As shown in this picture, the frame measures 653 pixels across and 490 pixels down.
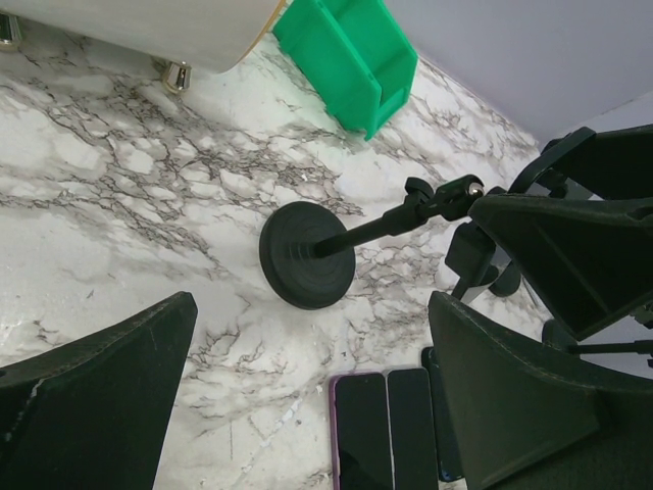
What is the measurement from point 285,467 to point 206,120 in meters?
0.325

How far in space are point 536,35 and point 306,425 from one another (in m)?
0.691

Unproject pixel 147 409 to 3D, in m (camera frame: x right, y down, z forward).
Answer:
(-0.050, 0.044, 0.110)

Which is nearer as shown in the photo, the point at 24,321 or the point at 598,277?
the point at 598,277

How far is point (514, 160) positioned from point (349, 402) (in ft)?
2.100

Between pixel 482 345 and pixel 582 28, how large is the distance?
760mm

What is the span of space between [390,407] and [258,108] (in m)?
0.347

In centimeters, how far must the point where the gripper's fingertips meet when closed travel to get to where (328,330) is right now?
26.9

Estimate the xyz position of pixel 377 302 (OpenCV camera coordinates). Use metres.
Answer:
(0.054, 0.061, 0.463)

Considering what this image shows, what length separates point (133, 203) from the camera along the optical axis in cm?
32.1

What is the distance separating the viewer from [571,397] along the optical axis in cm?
6.2

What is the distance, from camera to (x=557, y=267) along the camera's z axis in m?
0.183

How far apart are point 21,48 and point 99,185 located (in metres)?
0.115

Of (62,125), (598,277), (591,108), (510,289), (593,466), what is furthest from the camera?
(591,108)

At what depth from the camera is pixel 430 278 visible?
53.6 cm

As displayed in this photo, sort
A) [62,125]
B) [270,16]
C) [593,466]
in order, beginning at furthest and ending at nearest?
[62,125], [270,16], [593,466]

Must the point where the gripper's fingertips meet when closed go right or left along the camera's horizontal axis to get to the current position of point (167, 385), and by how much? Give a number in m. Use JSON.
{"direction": "left", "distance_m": 0.044}

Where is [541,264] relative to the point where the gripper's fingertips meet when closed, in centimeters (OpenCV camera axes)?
(10.8, -1.2, 4.1)

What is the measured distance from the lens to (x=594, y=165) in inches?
8.87

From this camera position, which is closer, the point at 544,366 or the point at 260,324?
the point at 544,366

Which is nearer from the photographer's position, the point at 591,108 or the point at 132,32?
the point at 132,32

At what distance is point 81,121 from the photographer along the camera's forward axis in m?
0.312

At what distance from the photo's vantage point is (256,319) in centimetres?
36.4

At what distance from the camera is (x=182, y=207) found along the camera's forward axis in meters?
0.346

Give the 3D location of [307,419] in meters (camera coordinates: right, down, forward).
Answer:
(-0.021, 0.157, 0.370)

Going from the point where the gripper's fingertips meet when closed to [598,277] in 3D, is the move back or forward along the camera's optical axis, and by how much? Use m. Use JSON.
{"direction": "forward", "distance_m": 0.021}

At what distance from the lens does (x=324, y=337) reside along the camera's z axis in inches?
15.95
